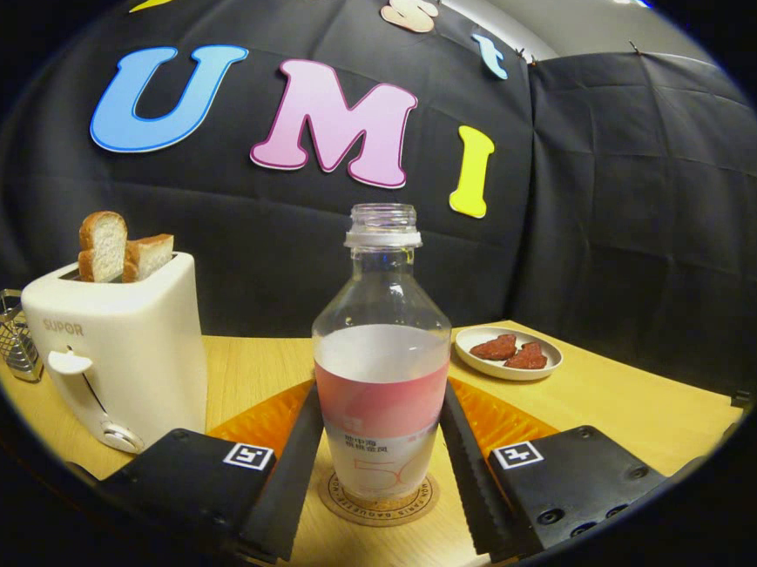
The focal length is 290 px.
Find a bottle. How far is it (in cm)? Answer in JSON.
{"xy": [381, 326], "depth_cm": 10.2}
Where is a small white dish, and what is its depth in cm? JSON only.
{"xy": [478, 334], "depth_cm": 50.2}
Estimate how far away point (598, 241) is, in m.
0.776
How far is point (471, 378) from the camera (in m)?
0.353
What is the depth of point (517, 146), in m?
0.869
